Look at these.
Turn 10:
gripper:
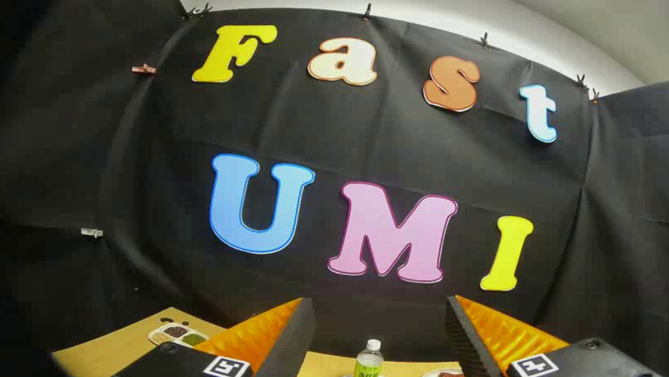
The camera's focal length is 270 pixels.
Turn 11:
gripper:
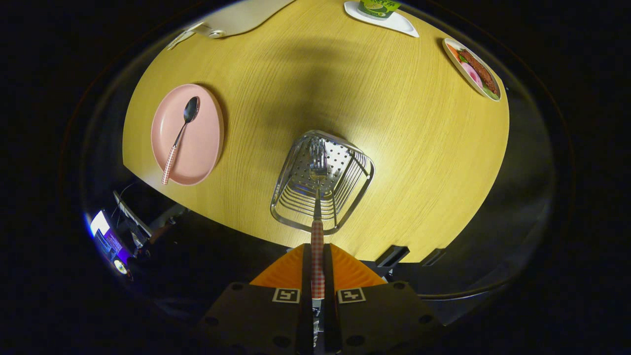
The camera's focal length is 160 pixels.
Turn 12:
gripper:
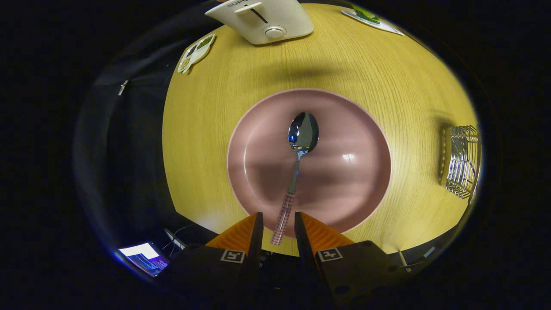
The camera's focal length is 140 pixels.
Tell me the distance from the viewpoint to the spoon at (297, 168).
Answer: Approximately 17.5 centimetres.
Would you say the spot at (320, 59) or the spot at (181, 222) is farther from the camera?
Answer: Looks like the spot at (181, 222).
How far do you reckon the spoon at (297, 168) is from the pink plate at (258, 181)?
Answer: It's about 6.4 centimetres.
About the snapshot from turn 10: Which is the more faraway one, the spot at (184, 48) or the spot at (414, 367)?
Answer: The spot at (184, 48) is further.
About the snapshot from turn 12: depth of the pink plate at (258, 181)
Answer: Estimated at 20.2 centimetres.
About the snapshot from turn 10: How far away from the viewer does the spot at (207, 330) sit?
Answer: 71.1 centimetres, roughly.
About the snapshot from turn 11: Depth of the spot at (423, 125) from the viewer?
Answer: Looks like 19.8 centimetres.
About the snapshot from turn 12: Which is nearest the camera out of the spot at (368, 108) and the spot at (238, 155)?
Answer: It looks like the spot at (368, 108) is nearer.
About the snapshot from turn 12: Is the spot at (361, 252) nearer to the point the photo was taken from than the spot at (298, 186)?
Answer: yes
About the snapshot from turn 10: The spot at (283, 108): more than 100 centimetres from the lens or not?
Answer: no
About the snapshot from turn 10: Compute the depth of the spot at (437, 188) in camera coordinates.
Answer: Depth: 76.5 centimetres.
